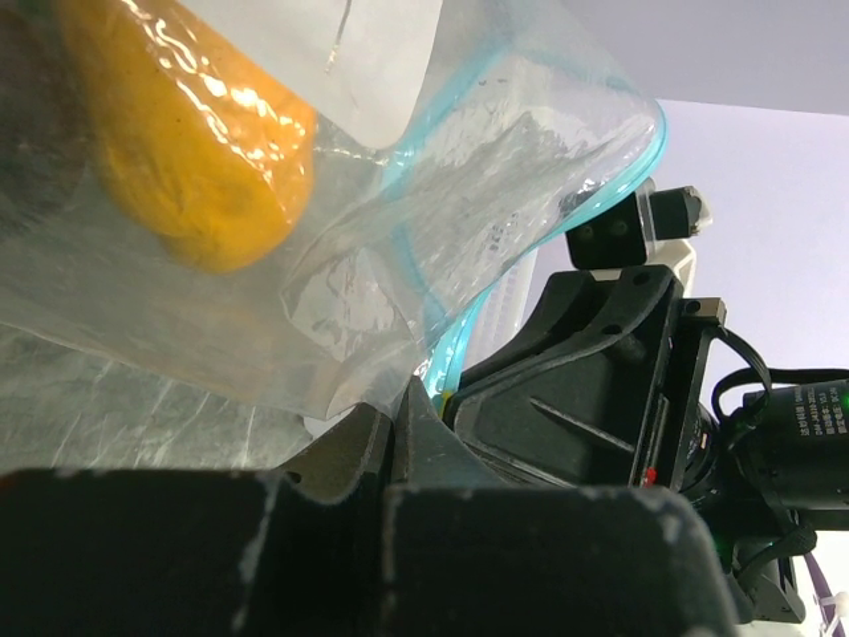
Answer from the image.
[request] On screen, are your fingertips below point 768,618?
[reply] No.
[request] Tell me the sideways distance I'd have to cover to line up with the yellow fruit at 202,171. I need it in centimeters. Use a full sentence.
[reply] The left-right offset of the yellow fruit at 202,171 with respect to the end effector is 4.6 centimeters to the left.
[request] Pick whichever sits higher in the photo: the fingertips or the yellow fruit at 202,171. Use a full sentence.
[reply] The yellow fruit at 202,171 is higher in the photo.
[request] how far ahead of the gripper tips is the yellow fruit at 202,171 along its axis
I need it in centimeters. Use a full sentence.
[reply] Along the gripper's pointing direction, the yellow fruit at 202,171 lies ahead of the fingertips by 2.2 centimeters.
